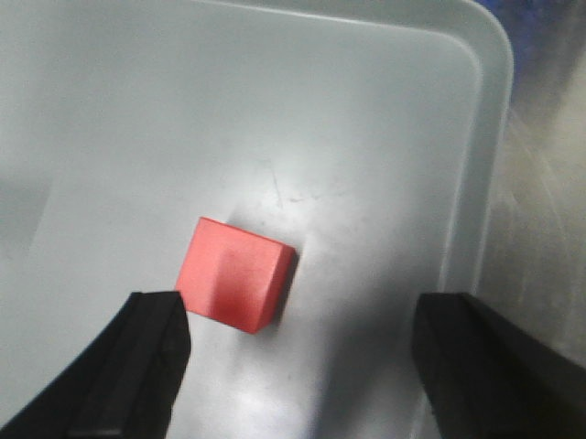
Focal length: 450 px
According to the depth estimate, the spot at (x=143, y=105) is 216 mm from the camera.
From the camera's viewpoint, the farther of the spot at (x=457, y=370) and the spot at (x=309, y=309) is the spot at (x=309, y=309).
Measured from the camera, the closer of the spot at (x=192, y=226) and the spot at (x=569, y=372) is the spot at (x=569, y=372).
